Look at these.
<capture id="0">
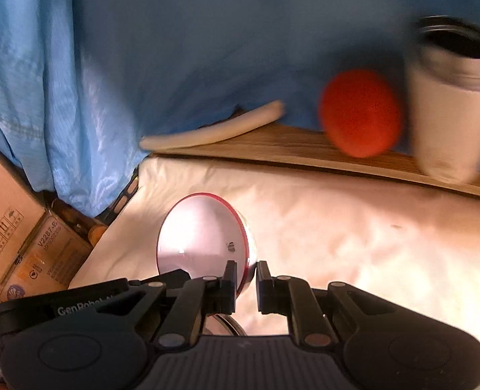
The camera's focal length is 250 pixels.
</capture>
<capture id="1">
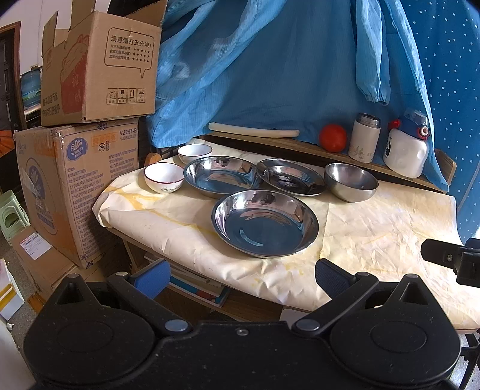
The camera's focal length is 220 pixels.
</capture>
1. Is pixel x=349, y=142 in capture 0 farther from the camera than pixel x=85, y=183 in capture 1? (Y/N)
N
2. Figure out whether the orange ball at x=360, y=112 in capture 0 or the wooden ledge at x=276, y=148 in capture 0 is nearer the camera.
the orange ball
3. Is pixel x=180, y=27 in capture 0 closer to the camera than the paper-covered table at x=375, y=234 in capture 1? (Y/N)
Y
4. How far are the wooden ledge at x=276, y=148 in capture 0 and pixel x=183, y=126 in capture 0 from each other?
160 mm
